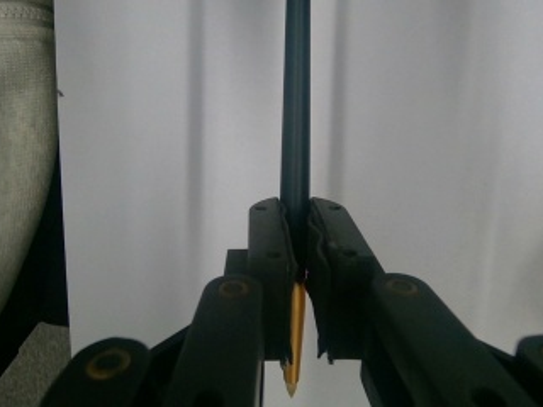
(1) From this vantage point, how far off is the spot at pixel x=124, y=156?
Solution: I'd say 7.3 in.
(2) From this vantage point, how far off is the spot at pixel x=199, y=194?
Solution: I'd say 7.5 in.
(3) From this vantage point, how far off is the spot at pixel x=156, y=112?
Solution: I'd say 7.2 in.
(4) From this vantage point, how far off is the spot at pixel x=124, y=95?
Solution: I'd say 7.1 in.
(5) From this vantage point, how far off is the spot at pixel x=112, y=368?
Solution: I'd say 2.1 in.
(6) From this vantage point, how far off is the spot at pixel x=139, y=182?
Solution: I'd say 7.4 in.
